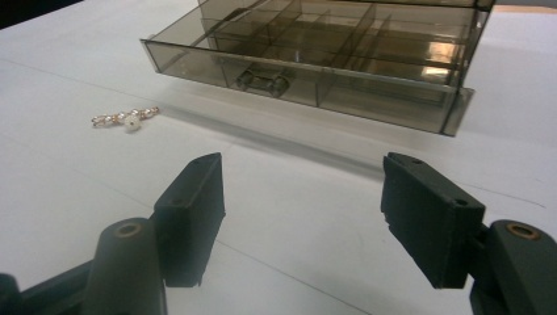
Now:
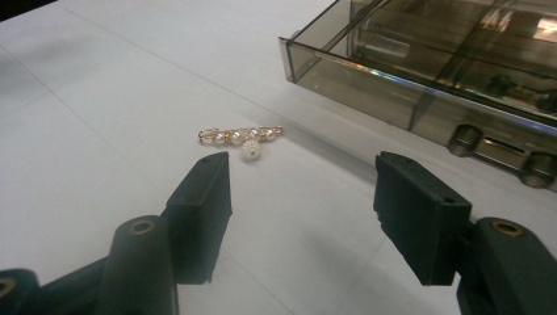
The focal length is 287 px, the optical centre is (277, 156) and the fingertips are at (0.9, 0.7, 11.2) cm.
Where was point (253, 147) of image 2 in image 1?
[132, 119]
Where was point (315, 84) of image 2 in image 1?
[183, 71]
